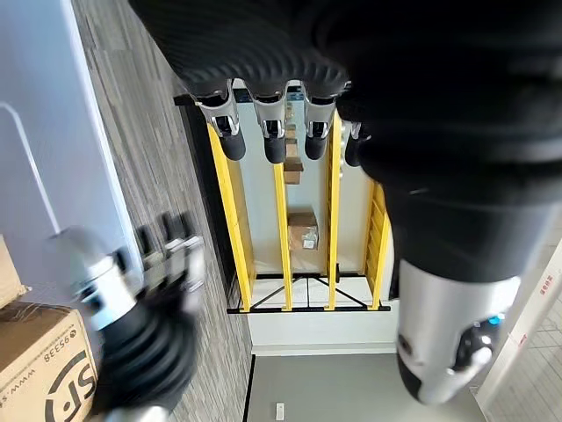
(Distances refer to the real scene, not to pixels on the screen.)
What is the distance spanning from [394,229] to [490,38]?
51 millimetres

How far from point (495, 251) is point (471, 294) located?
0.056ft

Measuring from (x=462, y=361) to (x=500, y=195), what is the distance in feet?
0.216

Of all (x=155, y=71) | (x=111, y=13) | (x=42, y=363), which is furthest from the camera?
(x=155, y=71)

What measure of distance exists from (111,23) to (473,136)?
4.061 feet

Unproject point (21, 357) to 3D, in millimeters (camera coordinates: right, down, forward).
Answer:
(-200, 97, 208)

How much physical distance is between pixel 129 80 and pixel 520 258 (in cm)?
122.6

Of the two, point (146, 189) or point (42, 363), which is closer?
point (42, 363)

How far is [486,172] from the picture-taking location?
0.062m

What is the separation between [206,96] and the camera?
12.3cm

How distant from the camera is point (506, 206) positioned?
64 mm

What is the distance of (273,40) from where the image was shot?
79 millimetres

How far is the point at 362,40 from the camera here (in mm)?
62

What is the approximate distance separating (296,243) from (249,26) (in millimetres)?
1786

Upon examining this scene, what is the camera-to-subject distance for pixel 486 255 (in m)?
0.073

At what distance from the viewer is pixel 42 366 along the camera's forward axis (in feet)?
0.737

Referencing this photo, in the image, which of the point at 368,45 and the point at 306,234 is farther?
the point at 306,234

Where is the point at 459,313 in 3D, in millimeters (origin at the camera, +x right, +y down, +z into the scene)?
(54, 27, 87)

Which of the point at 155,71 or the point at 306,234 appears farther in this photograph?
the point at 306,234

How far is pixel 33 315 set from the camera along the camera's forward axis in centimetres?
25.4

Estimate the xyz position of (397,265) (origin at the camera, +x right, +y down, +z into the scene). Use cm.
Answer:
(3.9, 1.3, 9.8)

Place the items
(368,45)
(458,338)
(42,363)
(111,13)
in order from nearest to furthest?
(368,45)
(458,338)
(42,363)
(111,13)

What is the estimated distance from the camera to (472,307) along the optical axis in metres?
0.084
